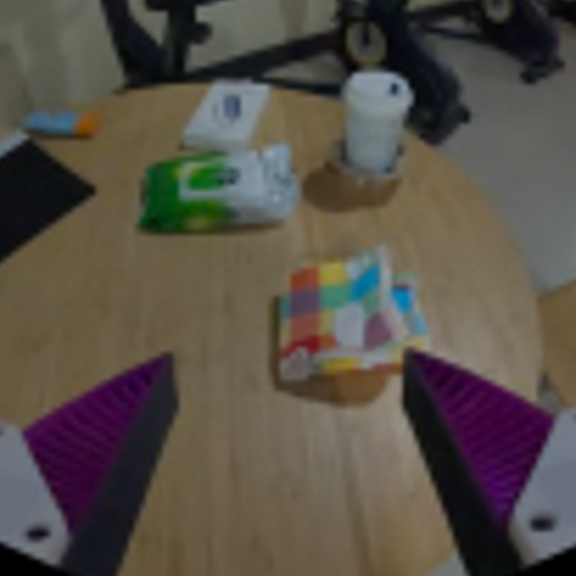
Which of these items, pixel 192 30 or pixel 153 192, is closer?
pixel 153 192

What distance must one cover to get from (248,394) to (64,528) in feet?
1.371

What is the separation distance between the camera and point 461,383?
0.128 meters

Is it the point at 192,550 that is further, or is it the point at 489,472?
the point at 192,550

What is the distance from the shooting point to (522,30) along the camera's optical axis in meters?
2.530

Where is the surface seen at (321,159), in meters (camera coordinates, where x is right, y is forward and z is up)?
(0.051, 0.727, 0.194)

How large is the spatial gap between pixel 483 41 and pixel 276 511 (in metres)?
3.402

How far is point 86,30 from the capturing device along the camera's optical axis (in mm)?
1831

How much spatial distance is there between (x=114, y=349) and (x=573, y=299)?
937 millimetres

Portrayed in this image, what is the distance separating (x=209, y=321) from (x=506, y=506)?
0.478 m

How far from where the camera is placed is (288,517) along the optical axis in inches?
15.93

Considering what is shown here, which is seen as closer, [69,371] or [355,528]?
[355,528]

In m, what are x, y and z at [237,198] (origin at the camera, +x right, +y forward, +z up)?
(-0.064, 0.611, 0.112)

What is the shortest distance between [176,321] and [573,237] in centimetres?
177.7

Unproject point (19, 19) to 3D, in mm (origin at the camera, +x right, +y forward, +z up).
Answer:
(-1152, 1601, 1057)

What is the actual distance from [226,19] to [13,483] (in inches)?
101.84

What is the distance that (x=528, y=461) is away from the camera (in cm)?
9.1

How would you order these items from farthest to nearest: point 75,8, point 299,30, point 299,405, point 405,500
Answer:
point 299,30 > point 75,8 > point 299,405 > point 405,500

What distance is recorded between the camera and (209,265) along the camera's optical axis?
591 millimetres

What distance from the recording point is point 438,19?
309.0 centimetres

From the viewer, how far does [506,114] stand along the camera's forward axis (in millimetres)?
2332

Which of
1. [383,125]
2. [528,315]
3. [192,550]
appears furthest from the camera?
[383,125]

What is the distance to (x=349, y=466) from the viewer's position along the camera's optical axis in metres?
0.437
